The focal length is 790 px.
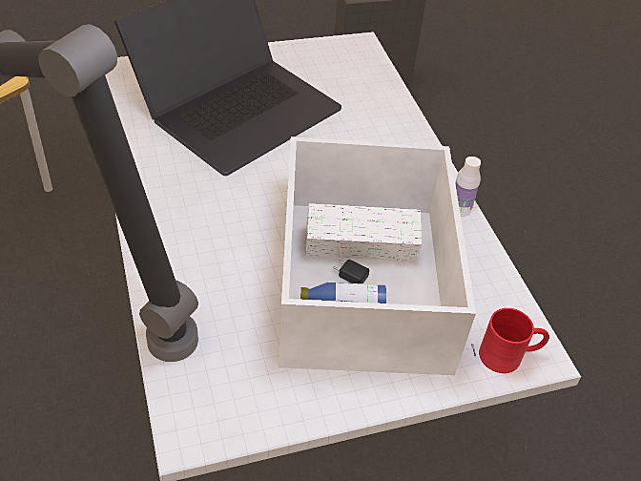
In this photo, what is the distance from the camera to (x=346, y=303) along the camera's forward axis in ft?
3.962

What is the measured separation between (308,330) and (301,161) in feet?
1.279

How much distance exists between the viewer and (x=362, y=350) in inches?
50.54

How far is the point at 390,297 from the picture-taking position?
143.9 cm

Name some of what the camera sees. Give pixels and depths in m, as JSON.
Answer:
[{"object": "box", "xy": [363, 232], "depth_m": 1.439}, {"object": "mug", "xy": [512, 329], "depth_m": 1.361}, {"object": "bottle", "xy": [467, 184], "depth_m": 1.539}, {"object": "laptop", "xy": [217, 80], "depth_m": 1.822}]

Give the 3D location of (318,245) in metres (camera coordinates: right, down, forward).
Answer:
(-0.004, 0.010, 1.454)

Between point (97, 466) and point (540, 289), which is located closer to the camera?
point (97, 466)

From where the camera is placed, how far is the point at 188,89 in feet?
5.821

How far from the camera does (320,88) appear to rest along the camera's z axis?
1.872 metres

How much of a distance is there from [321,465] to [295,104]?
3.230ft

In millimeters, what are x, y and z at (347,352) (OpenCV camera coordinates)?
(45, 184, 1288)

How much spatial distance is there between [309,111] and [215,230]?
418 millimetres

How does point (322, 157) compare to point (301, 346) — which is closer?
point (301, 346)

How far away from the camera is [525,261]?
2716 millimetres

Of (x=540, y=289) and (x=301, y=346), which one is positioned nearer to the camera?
(x=301, y=346)

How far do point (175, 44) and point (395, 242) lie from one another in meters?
0.696

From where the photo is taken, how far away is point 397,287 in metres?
1.456

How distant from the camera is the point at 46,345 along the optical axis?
234.7 centimetres
